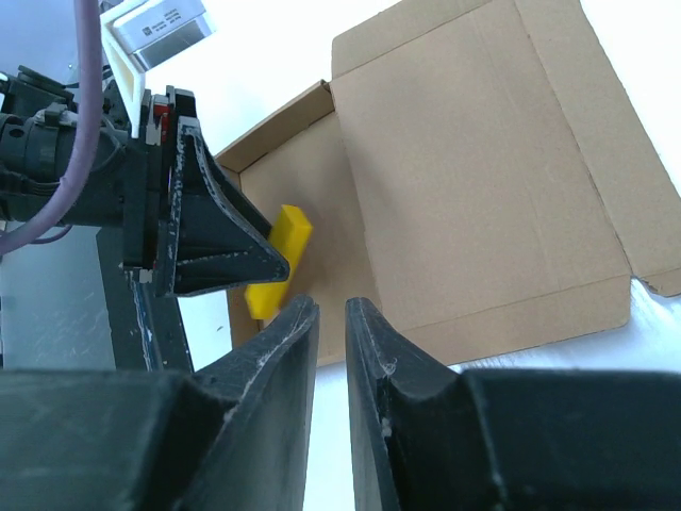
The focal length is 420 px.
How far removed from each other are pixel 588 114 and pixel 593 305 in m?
0.105

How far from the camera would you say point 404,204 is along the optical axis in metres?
0.263

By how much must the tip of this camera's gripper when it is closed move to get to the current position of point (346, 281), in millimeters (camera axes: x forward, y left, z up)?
(161, -9, -3)

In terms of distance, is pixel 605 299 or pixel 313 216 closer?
pixel 605 299

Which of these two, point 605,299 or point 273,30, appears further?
point 273,30

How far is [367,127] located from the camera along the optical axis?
0.940 feet

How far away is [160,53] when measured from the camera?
0.195 metres

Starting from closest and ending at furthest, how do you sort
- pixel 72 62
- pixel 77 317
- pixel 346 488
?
pixel 346 488 < pixel 77 317 < pixel 72 62

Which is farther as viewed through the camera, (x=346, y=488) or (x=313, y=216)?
(x=313, y=216)

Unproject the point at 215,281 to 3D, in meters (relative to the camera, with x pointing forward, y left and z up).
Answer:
(0.257, 0.075, -0.018)

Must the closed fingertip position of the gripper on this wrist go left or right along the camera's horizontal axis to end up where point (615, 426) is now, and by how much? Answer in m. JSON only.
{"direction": "right", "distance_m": 0.023}

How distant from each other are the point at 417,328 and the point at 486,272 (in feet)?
0.166

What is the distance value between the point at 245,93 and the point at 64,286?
42.2 centimetres

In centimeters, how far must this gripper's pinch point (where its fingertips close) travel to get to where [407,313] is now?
10.7

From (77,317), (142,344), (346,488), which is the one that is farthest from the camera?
(77,317)

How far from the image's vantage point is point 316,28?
0.371m

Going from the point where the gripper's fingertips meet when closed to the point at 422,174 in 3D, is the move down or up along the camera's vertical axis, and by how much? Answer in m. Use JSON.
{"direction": "up", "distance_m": 0.068}

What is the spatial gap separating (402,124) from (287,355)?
224mm

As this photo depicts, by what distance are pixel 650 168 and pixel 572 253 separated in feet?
0.181

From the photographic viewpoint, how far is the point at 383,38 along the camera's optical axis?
29.7 centimetres

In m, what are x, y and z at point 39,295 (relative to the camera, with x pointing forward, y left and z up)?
(0.667, 0.481, -0.069)

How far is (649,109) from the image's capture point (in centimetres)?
21.3

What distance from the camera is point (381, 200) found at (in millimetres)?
270

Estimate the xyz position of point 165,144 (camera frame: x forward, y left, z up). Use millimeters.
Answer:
(224, 93, 58)

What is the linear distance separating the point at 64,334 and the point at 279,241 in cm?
45.8

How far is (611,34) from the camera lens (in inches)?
9.02

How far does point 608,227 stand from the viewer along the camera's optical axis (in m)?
0.216
